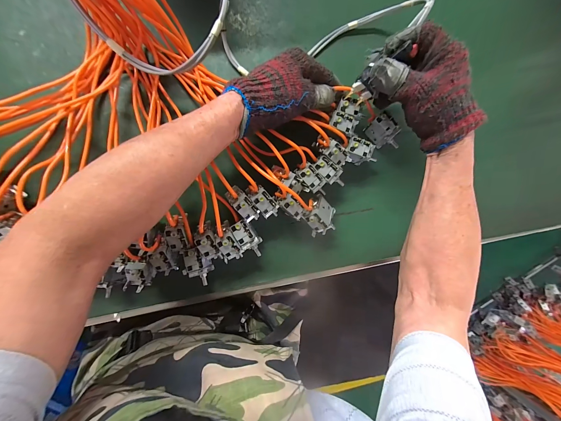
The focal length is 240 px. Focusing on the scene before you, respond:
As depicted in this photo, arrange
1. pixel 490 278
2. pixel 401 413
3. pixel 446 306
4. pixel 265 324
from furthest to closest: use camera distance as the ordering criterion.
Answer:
1. pixel 490 278
2. pixel 265 324
3. pixel 446 306
4. pixel 401 413

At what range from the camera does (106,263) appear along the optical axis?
208 mm

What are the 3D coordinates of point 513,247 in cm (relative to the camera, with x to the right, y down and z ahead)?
(136.2, 21.7, 137.6)

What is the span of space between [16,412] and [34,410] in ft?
0.042

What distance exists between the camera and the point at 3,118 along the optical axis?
0.279 m

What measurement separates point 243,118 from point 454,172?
25.2 centimetres

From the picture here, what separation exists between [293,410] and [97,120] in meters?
0.412

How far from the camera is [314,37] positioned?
36.5cm

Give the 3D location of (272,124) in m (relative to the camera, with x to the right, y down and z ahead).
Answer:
(-0.009, -0.104, 0.286)

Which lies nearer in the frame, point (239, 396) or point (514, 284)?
point (239, 396)

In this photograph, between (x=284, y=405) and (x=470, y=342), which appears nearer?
(x=284, y=405)

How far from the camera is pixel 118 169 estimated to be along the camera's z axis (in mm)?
197

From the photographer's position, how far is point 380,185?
0.389 metres

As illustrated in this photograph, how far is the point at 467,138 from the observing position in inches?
10.43

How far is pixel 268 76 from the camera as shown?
0.859 ft

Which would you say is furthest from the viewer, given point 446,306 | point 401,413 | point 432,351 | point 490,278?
point 490,278

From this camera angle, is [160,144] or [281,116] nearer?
[160,144]

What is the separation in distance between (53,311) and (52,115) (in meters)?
0.277

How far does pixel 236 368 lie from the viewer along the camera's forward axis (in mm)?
240

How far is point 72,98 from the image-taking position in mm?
311

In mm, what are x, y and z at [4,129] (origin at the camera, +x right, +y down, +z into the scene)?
(-320, -94, 273)

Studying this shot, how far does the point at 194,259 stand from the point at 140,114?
0.217 meters

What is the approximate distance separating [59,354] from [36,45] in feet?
1.391
